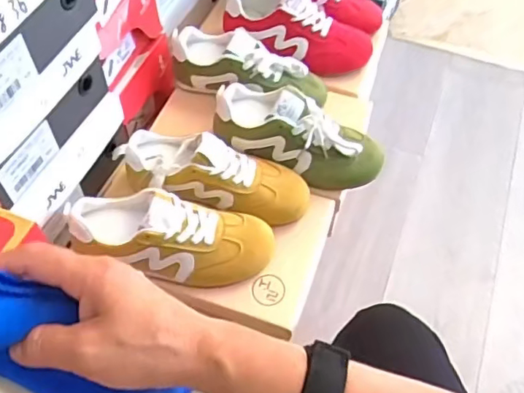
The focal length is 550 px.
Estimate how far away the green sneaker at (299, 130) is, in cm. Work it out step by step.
Opposite edges: (215, 94), (377, 174)
Physical size parallel to the image plane: about 23.4 cm
Size in the image = sqrt((377 - 215)^2 + (174 - 94)^2) = 181 px
Depth = focal length * physical size / size in the image = 550 * 23.4 / 181 = 71.1 cm
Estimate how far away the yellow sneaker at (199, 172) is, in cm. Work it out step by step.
Opposite edges: (114, 150), (310, 197)
Physical size parallel to the image plane: about 24.6 cm
Size in the image = sqrt((310 - 114)^2 + (197 - 150)^2) = 202 px
Depth = focal length * physical size / size in the image = 550 * 24.6 / 202 = 67.0 cm
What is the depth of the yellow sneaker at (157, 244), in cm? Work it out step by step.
Opposite edges: (68, 208), (266, 266)
Physical size parallel to the image plane: about 23.3 cm
Size in the image = sqrt((266 - 68)^2 + (266 - 208)^2) = 206 px
Depth = focal length * physical size / size in the image = 550 * 23.3 / 206 = 62.2 cm
